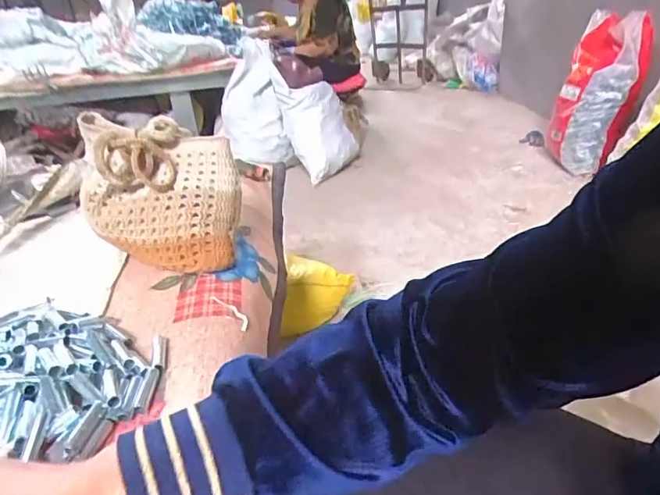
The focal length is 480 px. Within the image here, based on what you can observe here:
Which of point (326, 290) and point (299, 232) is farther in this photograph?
point (299, 232)

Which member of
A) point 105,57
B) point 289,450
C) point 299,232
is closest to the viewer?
point 289,450

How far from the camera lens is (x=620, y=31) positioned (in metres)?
1.97

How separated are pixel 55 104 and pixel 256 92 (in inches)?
37.19

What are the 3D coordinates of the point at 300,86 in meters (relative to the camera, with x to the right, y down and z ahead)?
(-0.137, -0.746, 2.204)

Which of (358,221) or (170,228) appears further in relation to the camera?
(358,221)

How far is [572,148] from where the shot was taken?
2.06 metres

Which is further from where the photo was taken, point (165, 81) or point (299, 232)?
point (165, 81)

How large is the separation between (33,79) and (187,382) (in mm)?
2388

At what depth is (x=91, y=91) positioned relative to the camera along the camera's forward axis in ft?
7.21

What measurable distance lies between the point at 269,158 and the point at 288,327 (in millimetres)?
1173

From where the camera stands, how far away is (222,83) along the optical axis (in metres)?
2.27

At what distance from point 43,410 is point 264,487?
0.22m

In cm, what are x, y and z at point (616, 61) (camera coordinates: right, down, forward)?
(119.3, -77.5, 198.0)

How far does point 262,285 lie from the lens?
61.0cm

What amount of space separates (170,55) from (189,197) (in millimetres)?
1813

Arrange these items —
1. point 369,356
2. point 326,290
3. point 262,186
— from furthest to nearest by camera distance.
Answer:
1. point 326,290
2. point 262,186
3. point 369,356

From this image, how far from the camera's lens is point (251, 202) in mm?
750

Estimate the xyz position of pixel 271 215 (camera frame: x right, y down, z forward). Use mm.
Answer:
(-95, -51, 771)

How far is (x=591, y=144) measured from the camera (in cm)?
203.2

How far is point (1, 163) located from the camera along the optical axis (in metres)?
2.30

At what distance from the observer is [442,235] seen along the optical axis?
1614mm

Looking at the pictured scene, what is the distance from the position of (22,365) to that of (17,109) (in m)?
2.08
